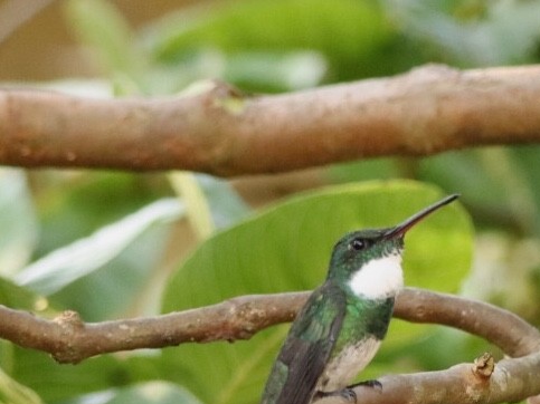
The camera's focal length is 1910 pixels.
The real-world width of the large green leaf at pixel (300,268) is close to 0.055m.
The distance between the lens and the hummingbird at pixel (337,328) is 0.495m.
